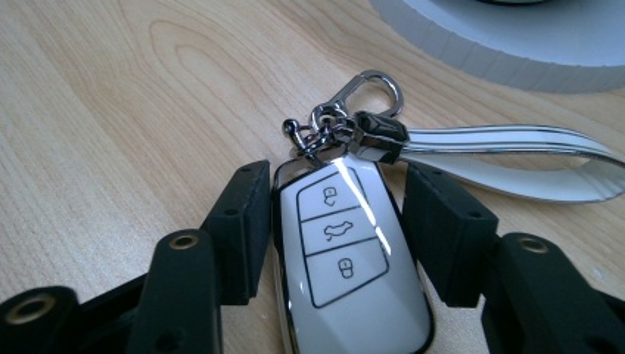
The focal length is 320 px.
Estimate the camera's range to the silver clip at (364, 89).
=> 14 centimeters.
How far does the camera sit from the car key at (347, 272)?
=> 8 centimeters.
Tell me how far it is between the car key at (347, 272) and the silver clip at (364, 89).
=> 8 centimeters.
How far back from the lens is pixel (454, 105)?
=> 13 centimeters.
